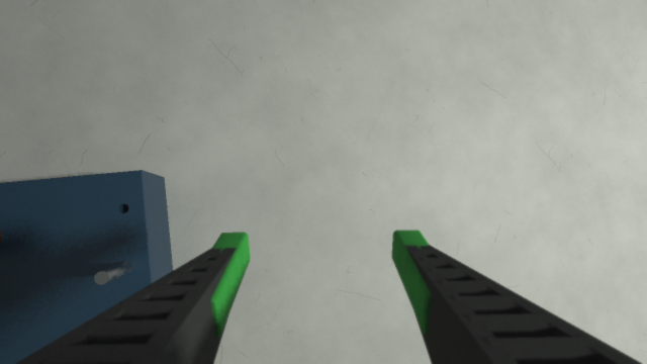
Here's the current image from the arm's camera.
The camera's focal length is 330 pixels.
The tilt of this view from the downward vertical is 12 degrees.
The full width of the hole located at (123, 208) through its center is 0.6 cm.
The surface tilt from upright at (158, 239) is 0 degrees.
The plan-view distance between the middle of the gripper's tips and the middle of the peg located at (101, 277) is 9.6 cm.
